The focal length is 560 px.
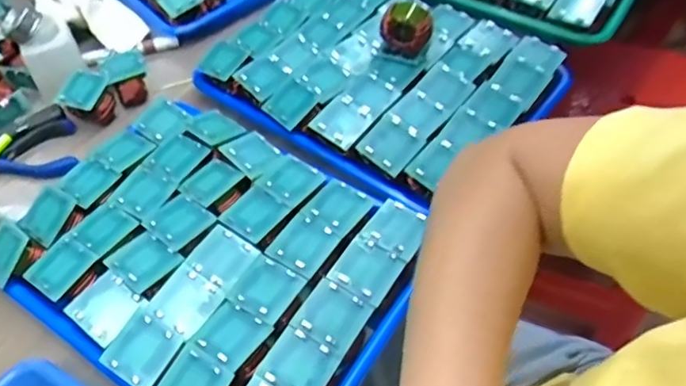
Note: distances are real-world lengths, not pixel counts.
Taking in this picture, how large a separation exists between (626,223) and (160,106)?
42.3 cm

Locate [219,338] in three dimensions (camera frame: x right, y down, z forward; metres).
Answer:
(-0.089, 0.104, 0.389)

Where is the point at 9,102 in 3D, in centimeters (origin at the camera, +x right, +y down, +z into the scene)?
(-37.6, -10.2, 59.6)

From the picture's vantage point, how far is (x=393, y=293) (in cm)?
43.5

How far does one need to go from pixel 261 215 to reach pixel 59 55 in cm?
31.2

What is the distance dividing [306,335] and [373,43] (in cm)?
34.7

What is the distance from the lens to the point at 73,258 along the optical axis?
431mm

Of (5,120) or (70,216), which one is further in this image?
(5,120)

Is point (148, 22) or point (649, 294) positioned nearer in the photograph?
point (649, 294)

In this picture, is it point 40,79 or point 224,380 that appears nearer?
point 224,380

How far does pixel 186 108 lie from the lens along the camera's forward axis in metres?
0.559

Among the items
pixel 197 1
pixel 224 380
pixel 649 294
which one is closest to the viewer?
pixel 649 294

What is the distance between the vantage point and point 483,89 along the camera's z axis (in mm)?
546

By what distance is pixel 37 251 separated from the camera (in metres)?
0.443

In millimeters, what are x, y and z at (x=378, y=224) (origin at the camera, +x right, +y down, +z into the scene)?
(27, 25, 453)

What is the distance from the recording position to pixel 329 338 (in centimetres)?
39.0

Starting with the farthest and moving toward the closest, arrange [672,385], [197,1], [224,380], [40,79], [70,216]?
[197,1], [40,79], [70,216], [224,380], [672,385]

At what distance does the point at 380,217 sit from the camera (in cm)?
46.0

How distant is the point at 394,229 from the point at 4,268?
31.8cm

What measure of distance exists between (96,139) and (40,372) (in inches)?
11.98

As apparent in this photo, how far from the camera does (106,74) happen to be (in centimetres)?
58.2

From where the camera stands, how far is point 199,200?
473 millimetres

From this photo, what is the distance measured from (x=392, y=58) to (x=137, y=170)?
28.2cm
